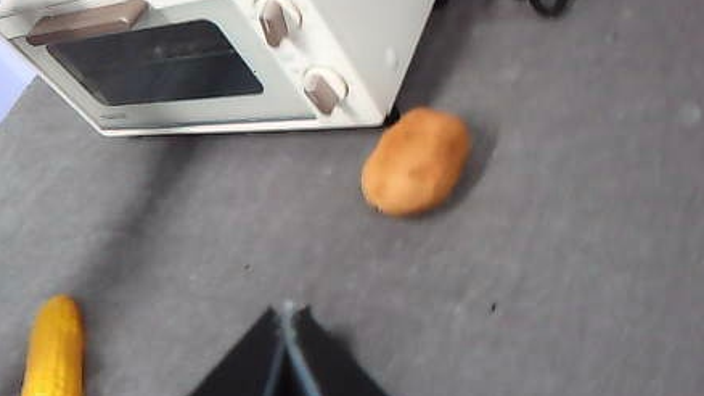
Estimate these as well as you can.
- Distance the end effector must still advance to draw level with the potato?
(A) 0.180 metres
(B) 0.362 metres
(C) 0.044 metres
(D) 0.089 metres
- (B)
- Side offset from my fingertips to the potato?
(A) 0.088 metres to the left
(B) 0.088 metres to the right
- (B)
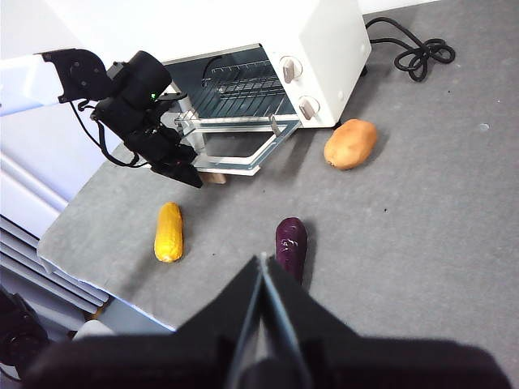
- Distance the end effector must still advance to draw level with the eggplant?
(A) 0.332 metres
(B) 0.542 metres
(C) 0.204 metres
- (A)
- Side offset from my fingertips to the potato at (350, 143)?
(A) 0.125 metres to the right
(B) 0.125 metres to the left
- (A)
